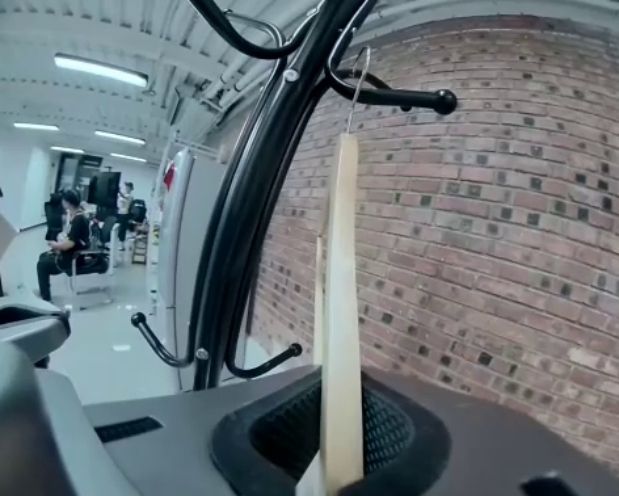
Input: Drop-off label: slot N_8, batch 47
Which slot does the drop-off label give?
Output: The label gives slot N_8.
Input: Which one is deeper in the image, the spot at (198, 331) or the spot at (432, 335)?
Output: The spot at (432, 335), I'd say.
Input: Find the difference in distance from the camera, the spot at (374, 169) versus the rack at (264, 172). No need to be exact.
Output: That's about 0.65 m.
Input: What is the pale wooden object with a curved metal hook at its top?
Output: It looks like a wooden clothes hanger.
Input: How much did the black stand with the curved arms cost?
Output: I can't tell its price from the photo.
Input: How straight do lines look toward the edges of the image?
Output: Curved, with wide-angle distortion.
